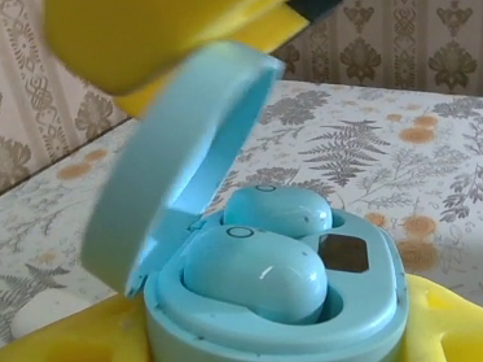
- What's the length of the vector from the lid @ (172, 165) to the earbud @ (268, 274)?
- 2.2 cm
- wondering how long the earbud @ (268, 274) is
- 2.1 cm
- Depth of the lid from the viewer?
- 5.6 cm
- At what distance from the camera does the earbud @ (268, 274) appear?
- 6.7 cm
